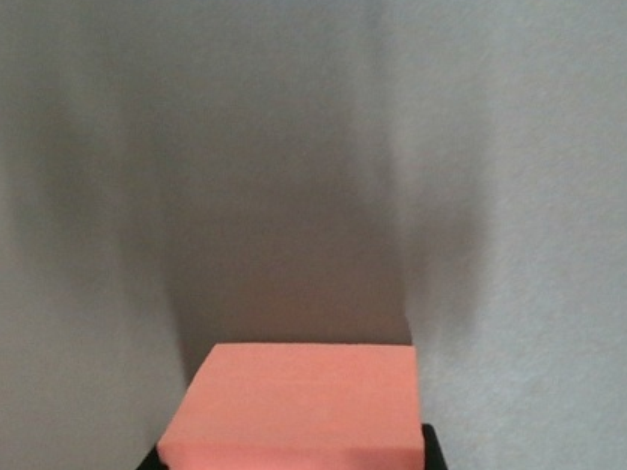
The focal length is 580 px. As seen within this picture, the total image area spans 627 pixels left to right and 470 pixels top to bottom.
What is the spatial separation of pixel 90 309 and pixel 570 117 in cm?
15.7

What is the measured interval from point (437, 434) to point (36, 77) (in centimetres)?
16.5

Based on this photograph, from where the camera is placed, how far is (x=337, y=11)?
0.16 metres

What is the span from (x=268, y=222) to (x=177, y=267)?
3.3 centimetres

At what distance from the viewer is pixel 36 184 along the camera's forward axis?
0.603ft

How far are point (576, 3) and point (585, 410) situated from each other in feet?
0.39

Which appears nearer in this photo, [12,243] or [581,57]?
[581,57]

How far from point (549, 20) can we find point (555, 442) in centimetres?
12.6

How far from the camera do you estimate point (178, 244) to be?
0.18 metres

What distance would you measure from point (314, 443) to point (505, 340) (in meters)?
0.08

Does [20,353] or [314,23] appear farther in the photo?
[20,353]

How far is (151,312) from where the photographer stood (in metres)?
0.19

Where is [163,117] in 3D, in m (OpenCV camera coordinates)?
(-0.044, -0.035, 0.175)

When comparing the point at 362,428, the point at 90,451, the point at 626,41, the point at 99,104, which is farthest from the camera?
the point at 90,451

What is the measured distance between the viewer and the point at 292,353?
16.9cm

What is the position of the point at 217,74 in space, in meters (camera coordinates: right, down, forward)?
(-0.028, -0.046, 0.170)

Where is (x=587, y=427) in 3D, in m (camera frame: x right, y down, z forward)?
(0.085, 0.060, 0.174)

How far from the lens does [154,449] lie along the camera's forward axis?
13.8 centimetres

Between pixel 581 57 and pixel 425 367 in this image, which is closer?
pixel 581 57

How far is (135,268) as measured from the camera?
184mm

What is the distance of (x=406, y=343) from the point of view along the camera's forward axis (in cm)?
17.7

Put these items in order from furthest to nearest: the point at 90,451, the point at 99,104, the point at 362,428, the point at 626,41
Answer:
1. the point at 90,451
2. the point at 99,104
3. the point at 626,41
4. the point at 362,428

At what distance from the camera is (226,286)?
0.595ft
